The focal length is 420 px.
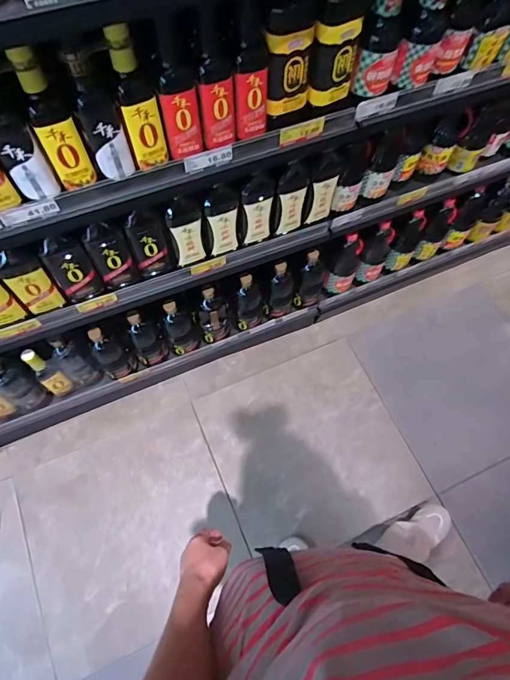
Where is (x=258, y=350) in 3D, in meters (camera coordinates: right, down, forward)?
(0.012, 0.036, 1.457)

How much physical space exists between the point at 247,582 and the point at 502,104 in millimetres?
1160

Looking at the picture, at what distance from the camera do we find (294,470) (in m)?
1.293

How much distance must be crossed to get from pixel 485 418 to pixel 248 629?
1.229 m

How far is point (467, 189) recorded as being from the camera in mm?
1191

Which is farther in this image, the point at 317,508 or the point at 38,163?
the point at 317,508

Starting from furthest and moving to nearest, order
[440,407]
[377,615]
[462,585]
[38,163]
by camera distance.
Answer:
[440,407], [462,585], [38,163], [377,615]

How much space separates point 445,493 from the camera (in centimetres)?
125.7

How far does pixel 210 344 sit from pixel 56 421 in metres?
0.525

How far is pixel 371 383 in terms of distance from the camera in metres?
1.403

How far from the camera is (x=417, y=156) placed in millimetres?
1059

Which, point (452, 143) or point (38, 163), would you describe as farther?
point (452, 143)

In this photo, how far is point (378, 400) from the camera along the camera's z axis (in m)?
1.379

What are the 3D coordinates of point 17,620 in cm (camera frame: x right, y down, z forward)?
(-63.0, 74.4, 111.3)

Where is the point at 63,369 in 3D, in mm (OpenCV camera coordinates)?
(-519, 81, 1146)

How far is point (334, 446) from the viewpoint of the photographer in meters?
1.316

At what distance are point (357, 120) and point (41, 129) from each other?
1.807 ft

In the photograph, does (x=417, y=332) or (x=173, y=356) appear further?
(x=417, y=332)

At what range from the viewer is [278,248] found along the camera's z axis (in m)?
1.117

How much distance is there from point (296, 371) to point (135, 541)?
27.79 inches

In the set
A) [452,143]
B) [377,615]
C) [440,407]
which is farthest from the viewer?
[440,407]

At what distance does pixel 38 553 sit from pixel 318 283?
111.2 cm

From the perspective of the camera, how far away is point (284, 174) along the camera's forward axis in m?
0.902
